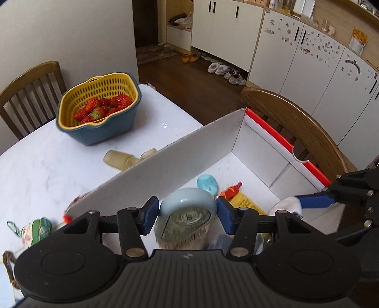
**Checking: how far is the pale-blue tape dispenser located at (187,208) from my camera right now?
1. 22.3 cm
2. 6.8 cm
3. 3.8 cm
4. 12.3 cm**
4. 12.3 cm

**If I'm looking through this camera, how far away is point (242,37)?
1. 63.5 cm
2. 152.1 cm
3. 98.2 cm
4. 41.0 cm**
2. 152.1 cm

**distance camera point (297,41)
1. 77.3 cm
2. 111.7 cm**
2. 111.7 cm

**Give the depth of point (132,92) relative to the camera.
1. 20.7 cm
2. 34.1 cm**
2. 34.1 cm

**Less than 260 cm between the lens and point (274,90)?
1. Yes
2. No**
1. Yes

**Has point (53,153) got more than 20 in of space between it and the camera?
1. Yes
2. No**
2. No

